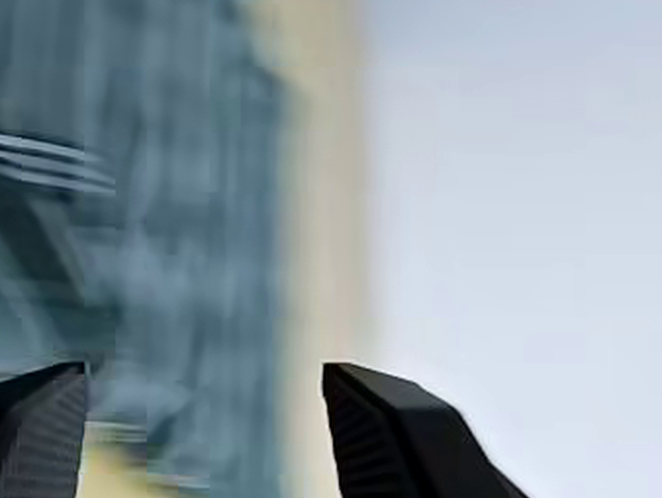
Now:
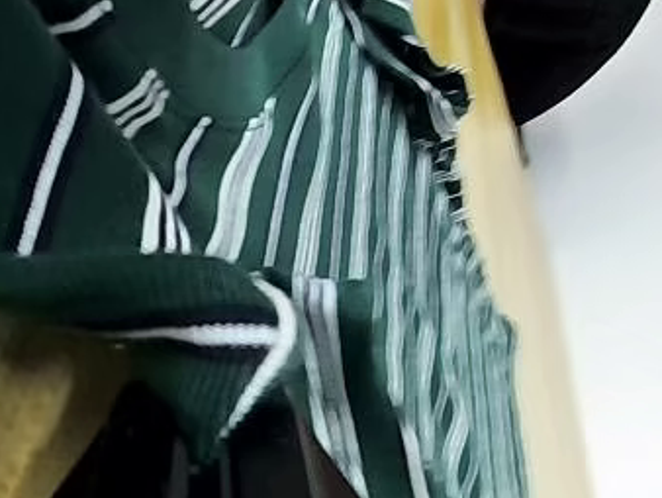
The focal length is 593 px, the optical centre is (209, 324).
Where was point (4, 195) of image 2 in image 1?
moved
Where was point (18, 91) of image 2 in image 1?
out of view
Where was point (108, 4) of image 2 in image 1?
out of view
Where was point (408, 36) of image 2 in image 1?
out of view
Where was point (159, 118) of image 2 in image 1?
out of view
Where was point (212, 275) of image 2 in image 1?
moved
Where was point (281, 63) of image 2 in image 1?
out of view
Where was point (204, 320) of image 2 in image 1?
moved
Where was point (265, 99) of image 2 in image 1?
out of view
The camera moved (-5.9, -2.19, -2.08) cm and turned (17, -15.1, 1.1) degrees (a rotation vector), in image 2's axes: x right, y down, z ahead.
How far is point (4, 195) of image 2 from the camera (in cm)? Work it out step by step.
Match in image 1: it moved, so can't triangulate
Depth by eye ≈ 8.7 cm
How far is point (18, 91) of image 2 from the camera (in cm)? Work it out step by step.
Match in image 1: out of view, so can't triangulate
Depth by eye ≈ 8.9 cm
